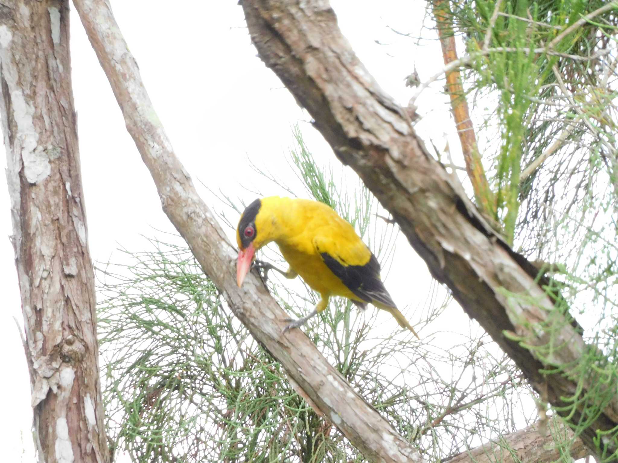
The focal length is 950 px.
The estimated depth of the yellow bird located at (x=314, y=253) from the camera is 977 mm.
